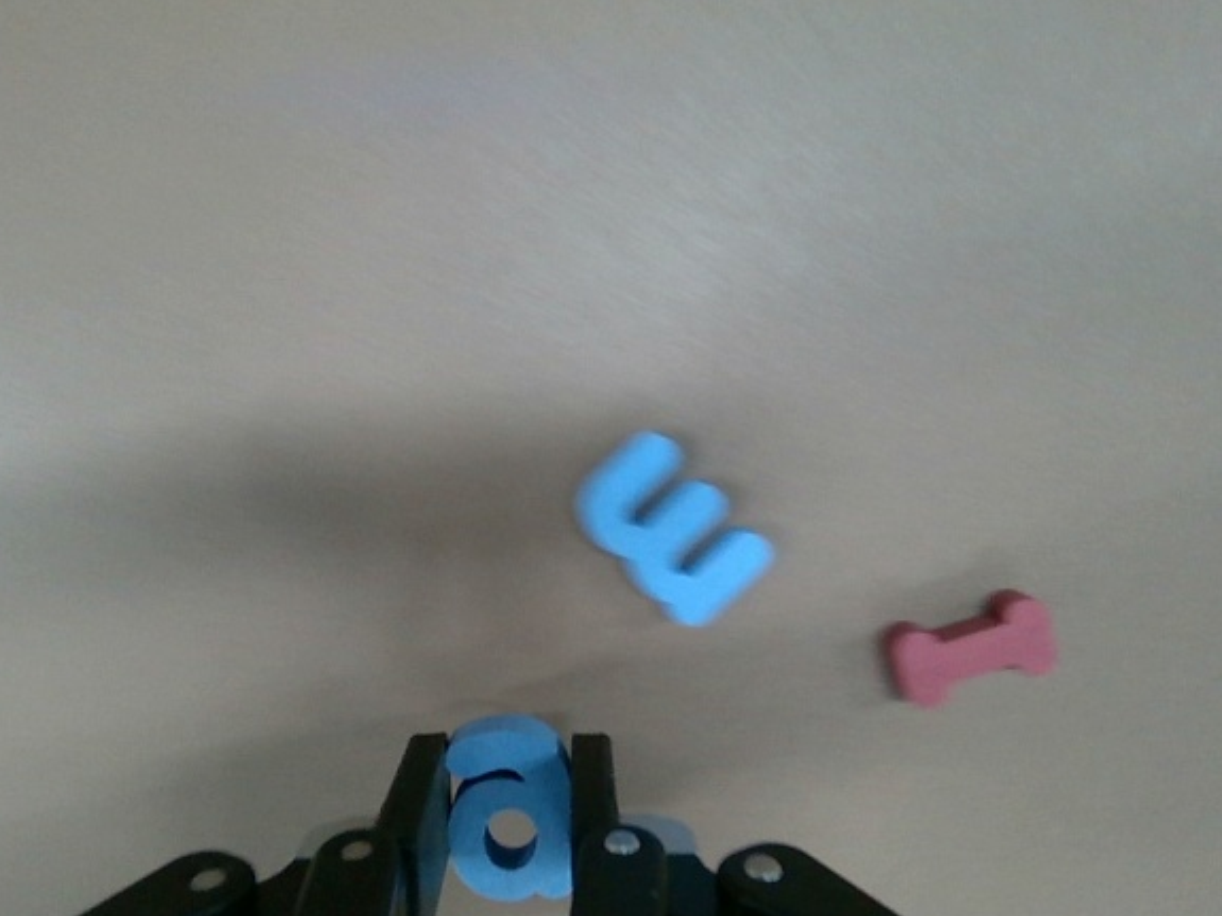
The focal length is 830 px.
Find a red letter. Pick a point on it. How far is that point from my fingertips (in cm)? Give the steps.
Where the fingertips would meet: at (510, 776), depth ≈ 16.4 cm
Red letter: at (968, 645), depth ≈ 16.9 cm
Ahead = object depth - fingertip depth = 16.9 - 16.4 = 0.5 cm
Right of the fingertips ≈ 9.4 cm
Down from the fingertips ≈ -2.5 cm
Straight-line distance = sqrt(ahead^2 + right^2 + down^2) = sqrt(0.5^2 + 9.4^2 + (-2.5)^2) = 9.7 cm
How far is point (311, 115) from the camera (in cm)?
15.5
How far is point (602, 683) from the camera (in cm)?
17.3
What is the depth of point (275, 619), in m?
0.169
